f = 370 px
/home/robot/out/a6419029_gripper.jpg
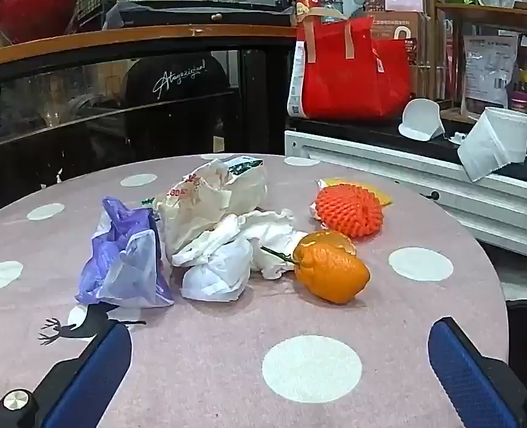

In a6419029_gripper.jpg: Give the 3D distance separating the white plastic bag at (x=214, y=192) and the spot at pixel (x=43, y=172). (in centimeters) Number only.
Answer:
112.0
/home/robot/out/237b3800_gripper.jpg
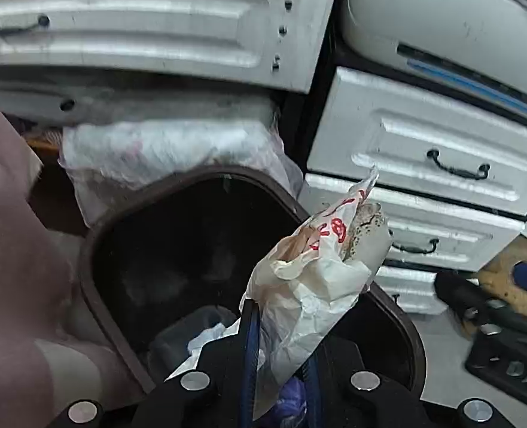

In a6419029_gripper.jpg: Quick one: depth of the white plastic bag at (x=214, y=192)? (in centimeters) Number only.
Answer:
30.4
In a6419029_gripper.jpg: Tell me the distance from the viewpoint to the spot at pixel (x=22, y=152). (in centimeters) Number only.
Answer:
105.3
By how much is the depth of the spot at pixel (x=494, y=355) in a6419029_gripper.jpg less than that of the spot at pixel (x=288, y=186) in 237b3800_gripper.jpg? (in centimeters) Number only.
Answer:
30.1
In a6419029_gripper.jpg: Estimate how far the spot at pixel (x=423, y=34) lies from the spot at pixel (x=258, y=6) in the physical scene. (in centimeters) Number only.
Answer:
47.1
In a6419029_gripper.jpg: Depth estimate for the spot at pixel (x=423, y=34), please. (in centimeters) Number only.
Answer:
86.7
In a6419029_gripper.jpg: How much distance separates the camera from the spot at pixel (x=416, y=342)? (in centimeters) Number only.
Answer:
25.7
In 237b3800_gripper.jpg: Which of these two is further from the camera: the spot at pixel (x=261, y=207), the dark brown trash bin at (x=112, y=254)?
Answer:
spot at pixel (x=261, y=207)
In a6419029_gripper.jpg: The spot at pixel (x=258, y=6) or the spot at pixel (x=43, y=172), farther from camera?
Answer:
spot at pixel (x=43, y=172)
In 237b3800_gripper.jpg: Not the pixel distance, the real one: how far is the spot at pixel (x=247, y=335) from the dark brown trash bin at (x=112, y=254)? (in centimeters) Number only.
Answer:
26.9
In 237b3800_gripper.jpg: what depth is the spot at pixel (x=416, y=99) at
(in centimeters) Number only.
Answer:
41.3
